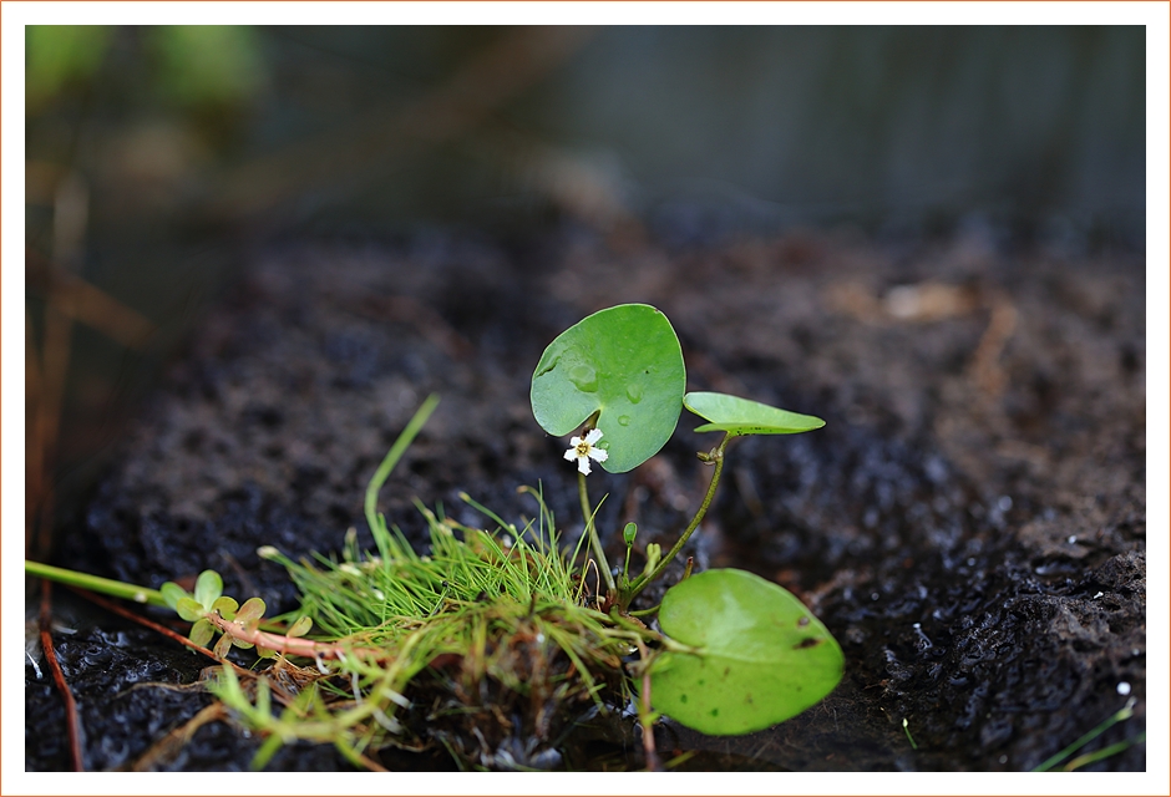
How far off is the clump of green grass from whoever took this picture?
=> 0.207 metres
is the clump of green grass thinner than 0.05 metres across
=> no
